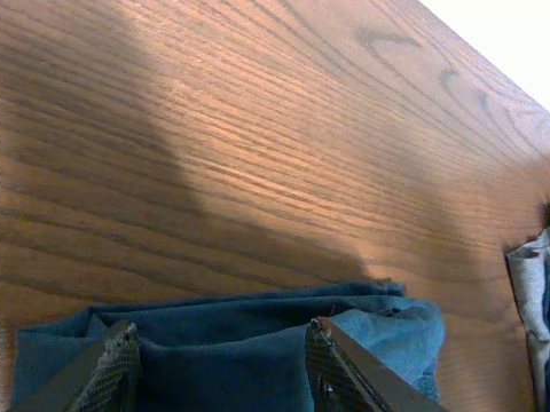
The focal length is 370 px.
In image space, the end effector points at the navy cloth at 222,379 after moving down.
